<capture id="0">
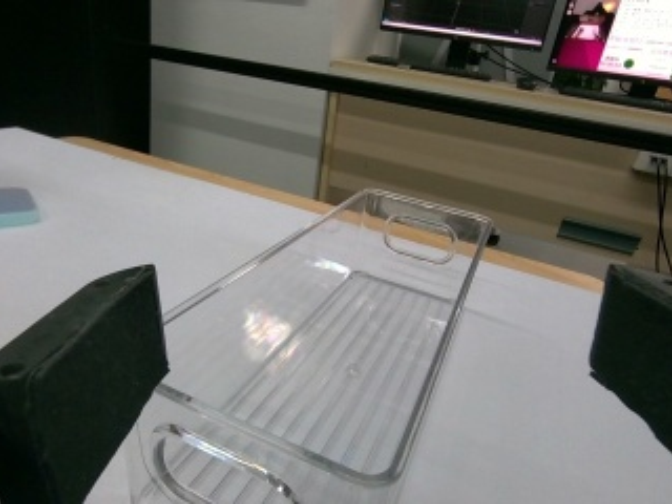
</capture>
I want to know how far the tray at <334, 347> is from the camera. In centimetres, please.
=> 28
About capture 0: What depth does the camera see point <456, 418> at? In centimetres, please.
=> 24
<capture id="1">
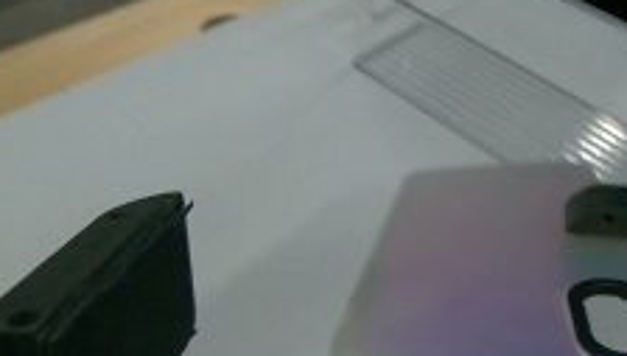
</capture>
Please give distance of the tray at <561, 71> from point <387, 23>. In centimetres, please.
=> 14
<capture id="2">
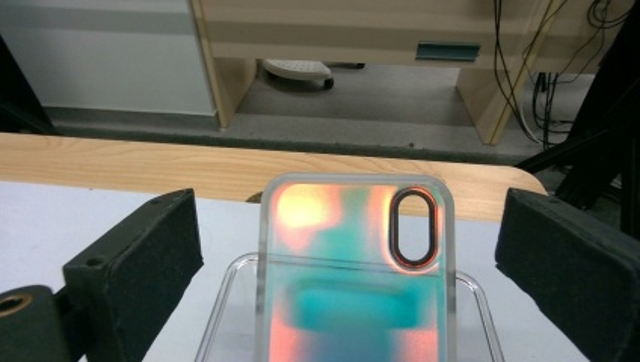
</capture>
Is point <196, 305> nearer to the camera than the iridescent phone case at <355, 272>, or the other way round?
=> iridescent phone case at <355, 272>
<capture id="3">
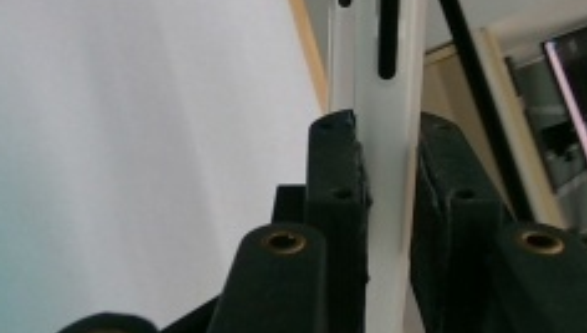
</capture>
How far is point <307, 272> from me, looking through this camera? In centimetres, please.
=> 7
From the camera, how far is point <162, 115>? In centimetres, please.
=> 28
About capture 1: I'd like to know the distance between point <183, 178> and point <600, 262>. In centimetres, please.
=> 27
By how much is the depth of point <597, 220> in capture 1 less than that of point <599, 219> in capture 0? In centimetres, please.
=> 116
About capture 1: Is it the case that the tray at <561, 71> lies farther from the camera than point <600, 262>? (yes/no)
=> Yes.
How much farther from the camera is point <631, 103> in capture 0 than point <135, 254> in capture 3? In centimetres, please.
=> 113
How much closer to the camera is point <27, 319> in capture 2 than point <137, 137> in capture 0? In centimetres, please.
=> 159
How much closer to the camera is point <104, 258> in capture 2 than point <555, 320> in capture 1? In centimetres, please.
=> 9
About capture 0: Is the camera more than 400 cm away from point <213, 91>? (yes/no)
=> No.
